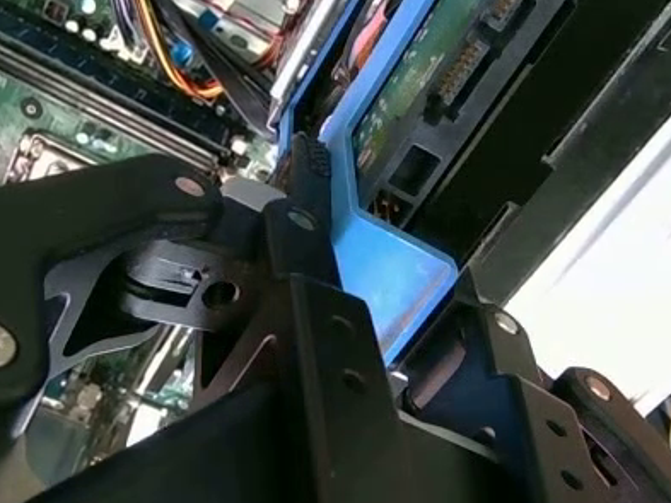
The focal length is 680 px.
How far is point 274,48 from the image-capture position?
0.292m

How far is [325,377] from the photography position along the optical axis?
0.267 ft

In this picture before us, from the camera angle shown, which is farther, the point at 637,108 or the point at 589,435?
the point at 637,108

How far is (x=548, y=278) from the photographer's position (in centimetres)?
44.2

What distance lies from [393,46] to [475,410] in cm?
8.2

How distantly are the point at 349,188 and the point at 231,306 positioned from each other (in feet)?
0.126

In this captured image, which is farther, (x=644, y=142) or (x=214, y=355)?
(x=644, y=142)

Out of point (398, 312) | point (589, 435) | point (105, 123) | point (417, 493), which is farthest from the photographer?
point (105, 123)

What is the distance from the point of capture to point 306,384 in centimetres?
7.9

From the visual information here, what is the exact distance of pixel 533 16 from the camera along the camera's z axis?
0.122 meters

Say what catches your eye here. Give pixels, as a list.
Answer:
- disk [455,40]

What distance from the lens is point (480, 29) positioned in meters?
0.124

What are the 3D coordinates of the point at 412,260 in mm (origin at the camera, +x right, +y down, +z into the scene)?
(15, 2, 131)

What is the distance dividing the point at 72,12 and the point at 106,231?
0.280 meters

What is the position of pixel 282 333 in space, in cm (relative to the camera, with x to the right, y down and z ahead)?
(-0.7, 1.1, 9.1)

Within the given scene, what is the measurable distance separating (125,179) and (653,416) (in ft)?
1.686

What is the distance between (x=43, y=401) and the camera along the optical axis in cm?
42.0

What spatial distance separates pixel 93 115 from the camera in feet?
1.165
